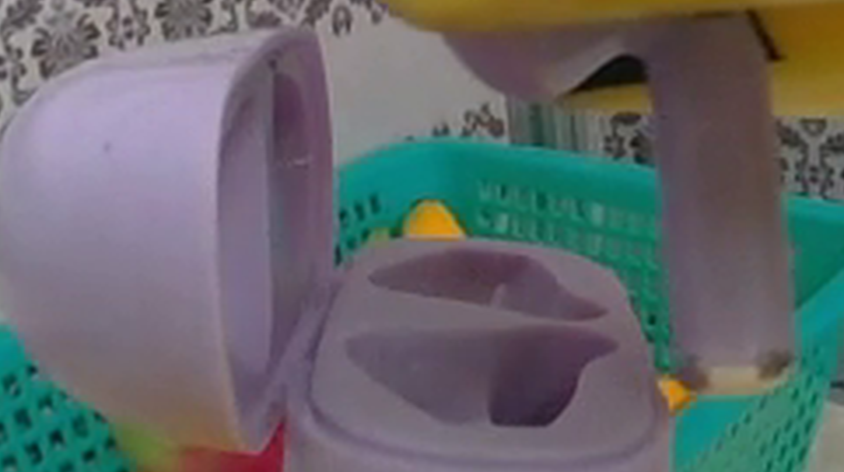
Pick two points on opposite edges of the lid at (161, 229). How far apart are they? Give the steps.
Actual size ≈ 2.1 cm
Opposite edges: (161, 50), (161, 435)
Apparent size = 435 - 50 = 385 px
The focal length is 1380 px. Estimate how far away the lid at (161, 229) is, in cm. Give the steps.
Depth = focal length * actual size / apparent size = 1380 * 2.1 / 385 = 7.5 cm
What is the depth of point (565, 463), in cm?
6.4
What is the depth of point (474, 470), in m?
0.064
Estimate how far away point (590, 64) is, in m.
0.072
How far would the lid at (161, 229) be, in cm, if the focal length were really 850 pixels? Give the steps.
Depth = focal length * actual size / apparent size = 850 * 2.1 / 385 = 4.6 cm
